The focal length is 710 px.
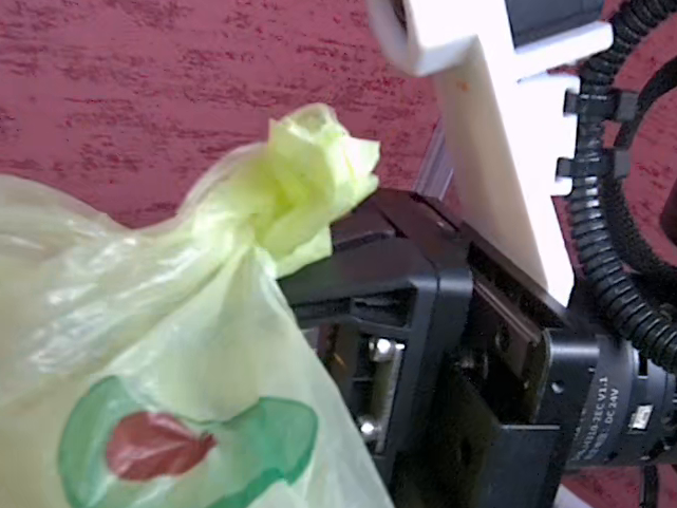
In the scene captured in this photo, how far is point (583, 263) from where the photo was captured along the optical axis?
0.172m

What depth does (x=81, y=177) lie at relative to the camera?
70.8 centimetres

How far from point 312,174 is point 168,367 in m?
0.039

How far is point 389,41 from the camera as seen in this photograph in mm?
160

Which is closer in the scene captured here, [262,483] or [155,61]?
[262,483]

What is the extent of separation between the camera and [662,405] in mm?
177

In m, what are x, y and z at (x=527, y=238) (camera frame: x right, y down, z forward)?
(0.043, -0.003, 0.158)

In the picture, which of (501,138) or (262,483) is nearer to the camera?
(262,483)

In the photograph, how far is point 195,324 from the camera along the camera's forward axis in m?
0.119

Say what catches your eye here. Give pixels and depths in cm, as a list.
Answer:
- knot [309,189]: 13.0 cm

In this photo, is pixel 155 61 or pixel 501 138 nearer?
pixel 501 138

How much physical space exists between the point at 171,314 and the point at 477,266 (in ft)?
0.273

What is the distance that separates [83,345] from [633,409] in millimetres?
132

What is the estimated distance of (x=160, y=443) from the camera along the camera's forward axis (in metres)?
0.103

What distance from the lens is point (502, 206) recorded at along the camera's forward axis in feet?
0.537

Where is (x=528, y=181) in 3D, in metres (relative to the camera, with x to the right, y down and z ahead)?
(0.042, -0.014, 0.153)

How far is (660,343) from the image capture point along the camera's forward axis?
0.167 metres

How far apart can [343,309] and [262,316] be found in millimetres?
38
